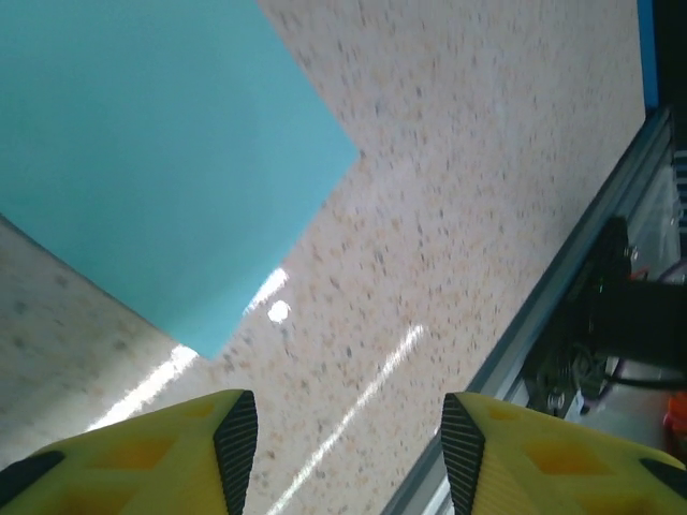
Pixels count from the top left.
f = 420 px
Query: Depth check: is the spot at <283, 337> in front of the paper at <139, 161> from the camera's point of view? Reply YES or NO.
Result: NO
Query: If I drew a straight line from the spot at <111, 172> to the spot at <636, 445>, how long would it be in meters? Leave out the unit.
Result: 0.127
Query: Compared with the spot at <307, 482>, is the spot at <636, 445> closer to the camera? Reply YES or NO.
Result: YES
